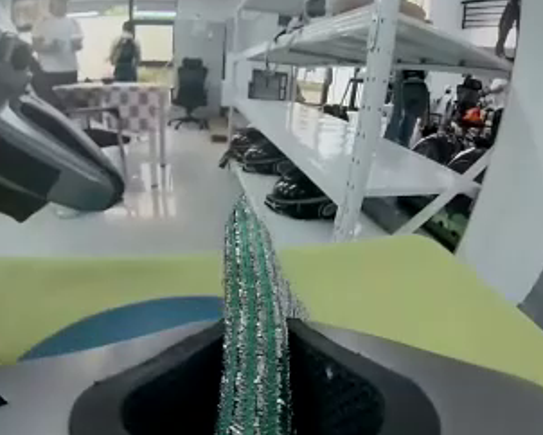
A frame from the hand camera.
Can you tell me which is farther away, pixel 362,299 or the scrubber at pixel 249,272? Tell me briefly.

pixel 362,299

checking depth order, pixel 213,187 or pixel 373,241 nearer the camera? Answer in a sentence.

That would be pixel 373,241.

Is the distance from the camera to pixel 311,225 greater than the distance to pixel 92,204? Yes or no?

Yes.

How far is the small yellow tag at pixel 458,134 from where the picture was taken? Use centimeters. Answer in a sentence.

I don't see the small yellow tag anywhere in the frame.

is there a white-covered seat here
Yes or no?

No.

